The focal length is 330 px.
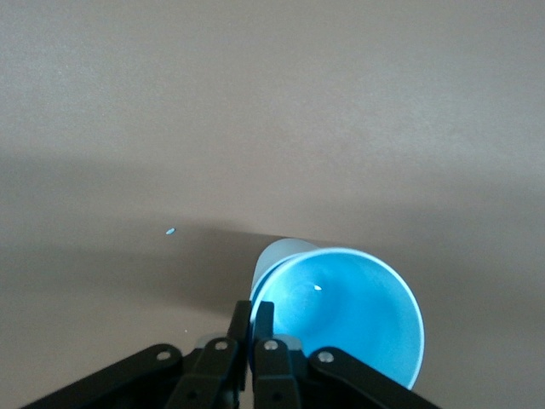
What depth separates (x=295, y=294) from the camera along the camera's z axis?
21.4cm

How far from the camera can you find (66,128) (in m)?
0.242

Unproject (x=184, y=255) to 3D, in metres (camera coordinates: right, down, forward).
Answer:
(-0.074, 0.038, 0.269)

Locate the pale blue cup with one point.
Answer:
(274, 259)

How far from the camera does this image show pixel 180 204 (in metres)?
0.261

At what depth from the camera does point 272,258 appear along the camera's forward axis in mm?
251

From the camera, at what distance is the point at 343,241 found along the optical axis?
283mm

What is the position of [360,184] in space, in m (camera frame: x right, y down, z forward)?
(0.071, -0.020, 0.276)

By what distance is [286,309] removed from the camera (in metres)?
0.213

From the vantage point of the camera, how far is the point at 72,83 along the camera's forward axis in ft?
0.777

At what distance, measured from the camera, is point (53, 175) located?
0.246m

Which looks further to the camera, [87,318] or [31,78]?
[87,318]

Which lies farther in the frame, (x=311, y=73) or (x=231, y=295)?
(x=231, y=295)

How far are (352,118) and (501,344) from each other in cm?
26.7

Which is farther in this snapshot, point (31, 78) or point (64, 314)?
point (64, 314)

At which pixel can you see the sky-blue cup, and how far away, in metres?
(349, 312), 0.188 metres

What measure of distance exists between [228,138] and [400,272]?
0.189 m

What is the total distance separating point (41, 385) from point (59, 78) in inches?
9.77

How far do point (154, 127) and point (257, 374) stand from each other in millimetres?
206
